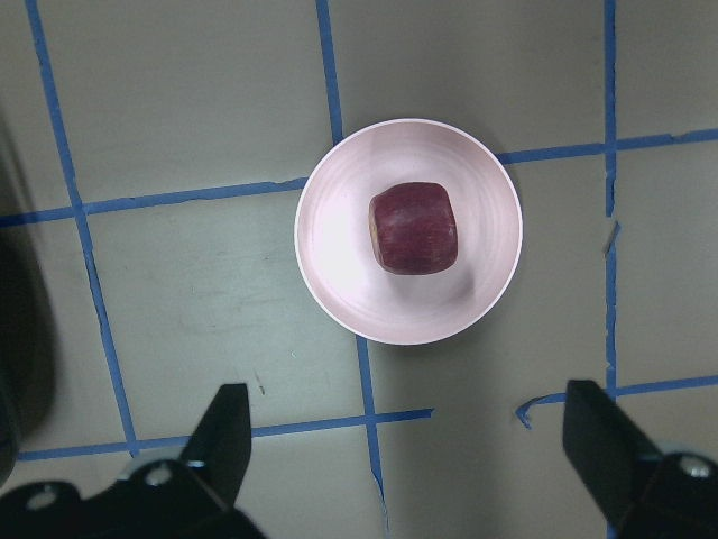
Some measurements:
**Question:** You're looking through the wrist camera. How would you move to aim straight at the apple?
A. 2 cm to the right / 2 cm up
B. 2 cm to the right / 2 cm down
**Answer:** A

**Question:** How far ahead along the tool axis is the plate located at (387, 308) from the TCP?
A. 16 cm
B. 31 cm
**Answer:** B

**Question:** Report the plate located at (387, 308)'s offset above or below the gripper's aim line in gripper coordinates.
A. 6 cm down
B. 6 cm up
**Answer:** A

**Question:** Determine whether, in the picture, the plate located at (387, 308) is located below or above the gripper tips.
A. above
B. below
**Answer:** A

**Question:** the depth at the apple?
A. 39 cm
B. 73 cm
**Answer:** A

